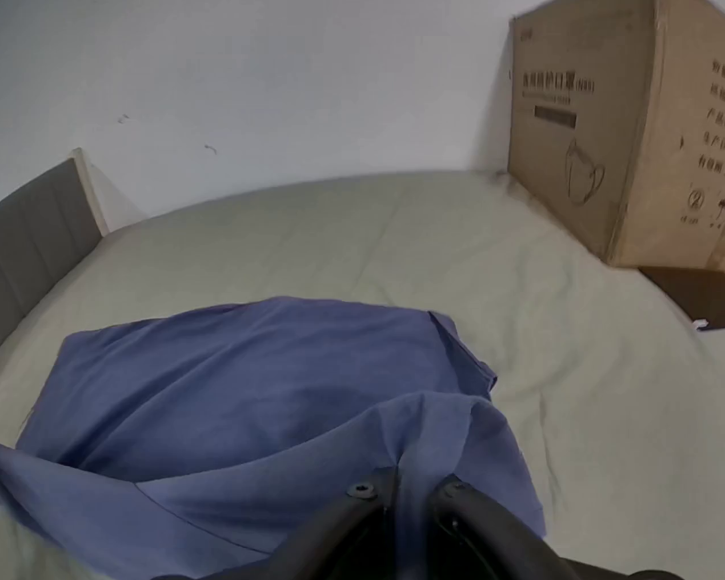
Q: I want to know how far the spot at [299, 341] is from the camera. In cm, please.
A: roughly 33.7 cm
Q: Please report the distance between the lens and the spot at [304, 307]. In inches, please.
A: roughly 14.9 in
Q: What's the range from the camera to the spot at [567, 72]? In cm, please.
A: roughly 46.4 cm
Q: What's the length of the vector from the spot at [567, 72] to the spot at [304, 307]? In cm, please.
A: roughly 64.9 cm
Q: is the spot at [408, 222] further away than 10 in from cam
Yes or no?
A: yes
